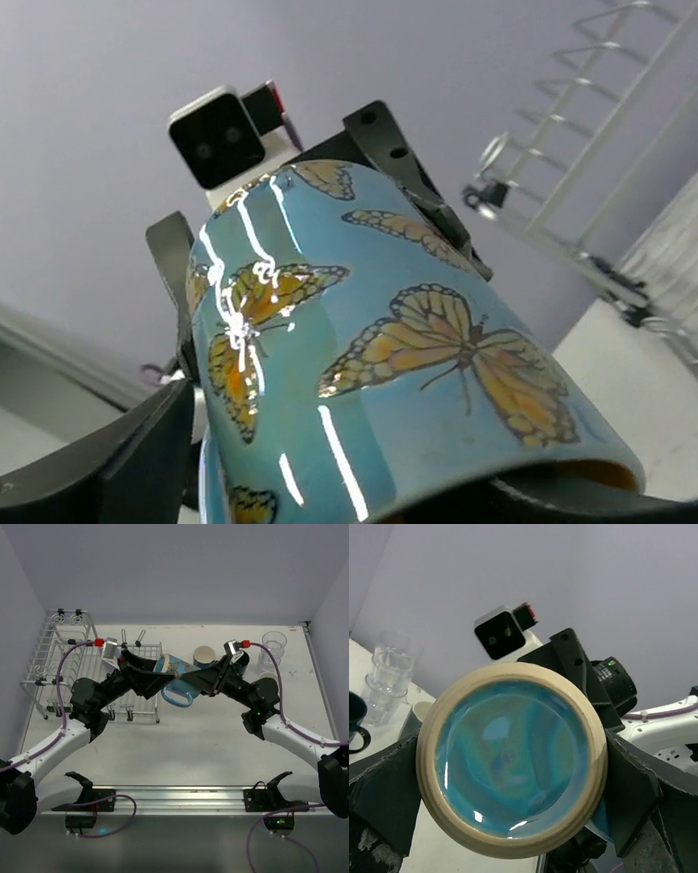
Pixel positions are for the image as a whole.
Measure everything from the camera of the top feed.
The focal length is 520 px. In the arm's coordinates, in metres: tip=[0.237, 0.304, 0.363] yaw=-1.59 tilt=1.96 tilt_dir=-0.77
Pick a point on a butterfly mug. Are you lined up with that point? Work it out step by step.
Butterfly mug: at (387, 385)
Going straight down, the gripper lands at: (286, 376)
Offset right in the image ≈ 0.016 m
Offset up in the image ≈ -0.059 m
Image right, in the arm's axes = (cos(yaw), sin(yaw)) = (cos(-1.59), sin(-1.59)) = (-0.019, -1.000)
Image up, in the arm's axes = (-sin(yaw), cos(yaw)) = (1.000, -0.019)
Move = offset right · image right + offset up · image up = 0.016 · (-0.019, -1.000) + (-0.059) · (1.000, -0.019) = (-0.059, -0.015) m
Target = tip + move = (0.237, 0.304) + (-0.059, -0.015) = (0.178, 0.289) m
Length of the move = √((-0.059)² + (-0.015)²) = 0.061 m
Lined up (within 0.02 m)? 0.061 ≥ 0.02, so no
